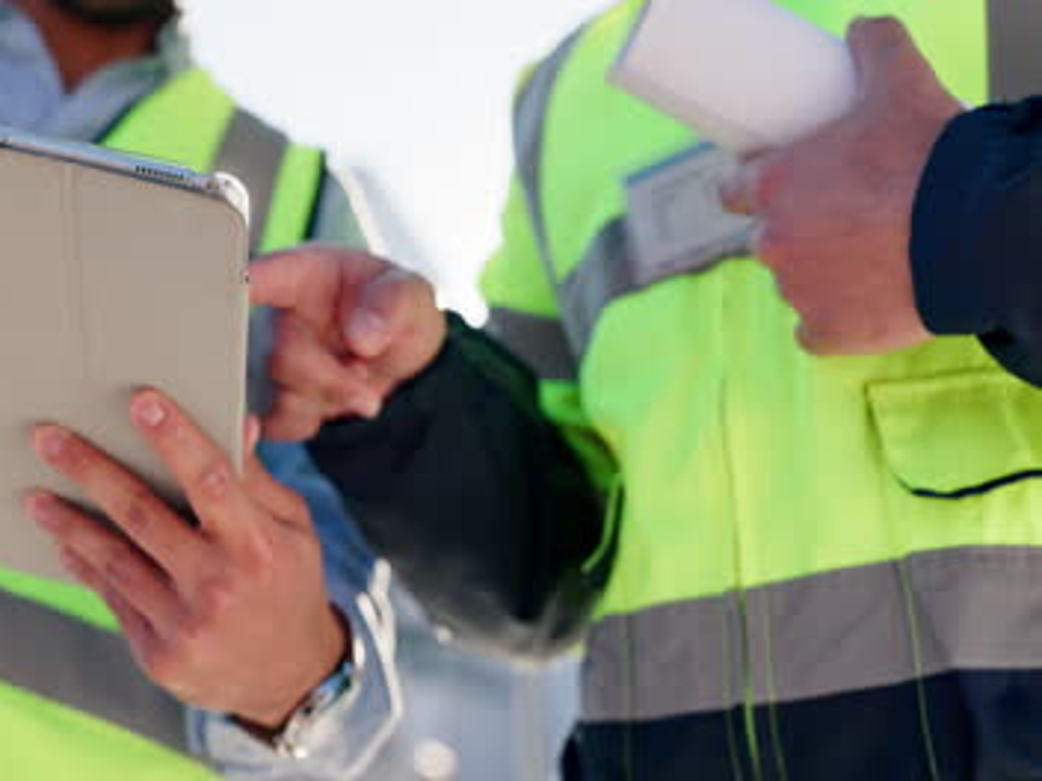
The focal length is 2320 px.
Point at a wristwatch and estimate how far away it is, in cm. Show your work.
Pixel: (318, 705)
Endpoints: (279, 755), (362, 646)
Span in pixels = sqrt((362 - 279)**2 + (755 - 646)**2) = 137 px
Physical span ~ 6.2 cm
Distance from the camera = focal length * physical span / span in pixels = 2320 * 6.2 / 137 = 105.0 cm
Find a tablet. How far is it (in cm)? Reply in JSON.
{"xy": [7, 309], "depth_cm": 86.8}
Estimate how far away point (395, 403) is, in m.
1.041
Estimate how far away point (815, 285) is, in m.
0.899
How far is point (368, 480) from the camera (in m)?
1.053
